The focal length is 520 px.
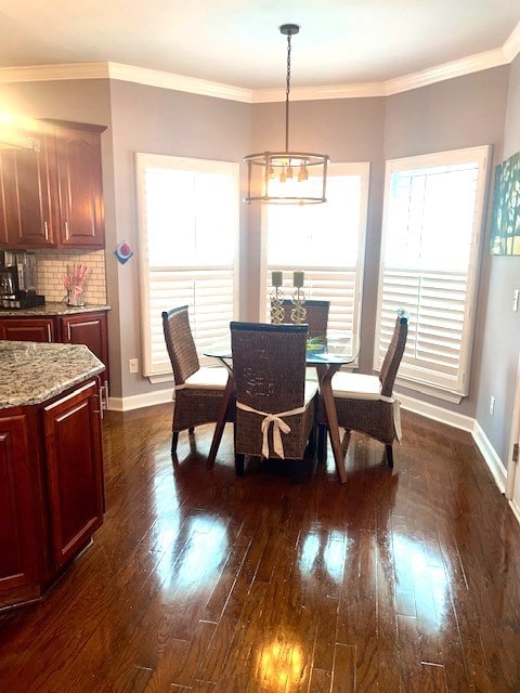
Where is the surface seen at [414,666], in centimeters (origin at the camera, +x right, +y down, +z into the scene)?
(55, 113, 184)

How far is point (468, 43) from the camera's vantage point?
3.49 m

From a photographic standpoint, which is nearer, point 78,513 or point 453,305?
point 78,513

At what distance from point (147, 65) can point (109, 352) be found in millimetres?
2327

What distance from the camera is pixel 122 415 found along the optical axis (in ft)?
14.5

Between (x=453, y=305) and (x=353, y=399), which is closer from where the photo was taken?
(x=353, y=399)

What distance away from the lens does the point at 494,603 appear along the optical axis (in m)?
2.17

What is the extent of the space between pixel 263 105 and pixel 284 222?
107 centimetres

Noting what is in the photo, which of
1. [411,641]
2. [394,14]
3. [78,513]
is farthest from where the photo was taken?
[394,14]

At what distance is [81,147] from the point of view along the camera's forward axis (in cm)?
408

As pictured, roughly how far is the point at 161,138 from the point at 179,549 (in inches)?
131

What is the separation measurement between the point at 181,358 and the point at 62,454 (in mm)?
1485

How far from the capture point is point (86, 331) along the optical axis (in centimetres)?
419

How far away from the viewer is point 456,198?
3996 millimetres

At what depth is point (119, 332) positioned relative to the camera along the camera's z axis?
445cm

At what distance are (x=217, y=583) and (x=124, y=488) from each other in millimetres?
1072

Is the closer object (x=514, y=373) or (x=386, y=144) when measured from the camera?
(x=514, y=373)

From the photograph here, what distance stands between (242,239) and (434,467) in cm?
268

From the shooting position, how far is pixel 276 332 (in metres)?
2.86

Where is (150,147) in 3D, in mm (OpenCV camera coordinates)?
(-915, -1655, 4332)

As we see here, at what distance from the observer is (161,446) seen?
12.4 ft

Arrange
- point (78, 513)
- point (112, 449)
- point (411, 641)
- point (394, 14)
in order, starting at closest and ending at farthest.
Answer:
point (411, 641) → point (78, 513) → point (394, 14) → point (112, 449)

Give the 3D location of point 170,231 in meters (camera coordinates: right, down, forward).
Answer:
(-0.78, -1.00, 4.53)
